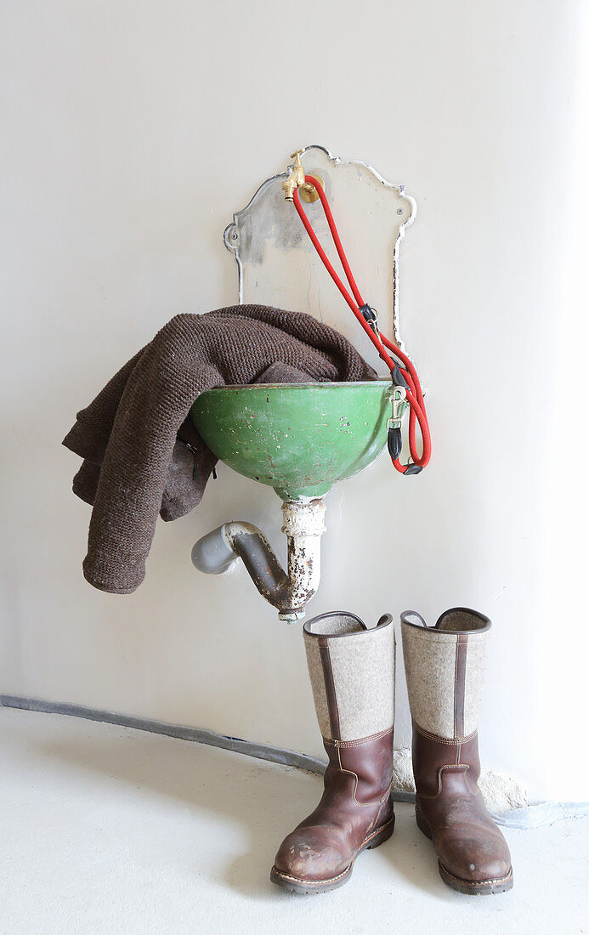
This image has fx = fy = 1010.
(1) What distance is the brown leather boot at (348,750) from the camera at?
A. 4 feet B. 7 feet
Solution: A. 4 feet
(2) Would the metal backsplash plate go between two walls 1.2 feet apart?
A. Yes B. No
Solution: A. Yes
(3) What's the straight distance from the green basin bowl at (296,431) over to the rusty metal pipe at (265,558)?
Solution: 1 foot
